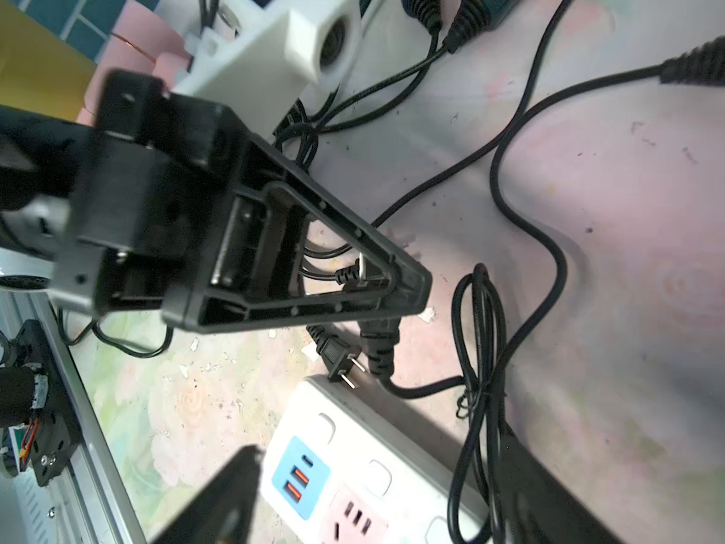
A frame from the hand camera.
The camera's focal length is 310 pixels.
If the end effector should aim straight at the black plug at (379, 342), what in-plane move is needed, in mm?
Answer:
right 4 mm and up 1 mm
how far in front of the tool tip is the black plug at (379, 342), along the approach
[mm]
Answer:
~52 mm
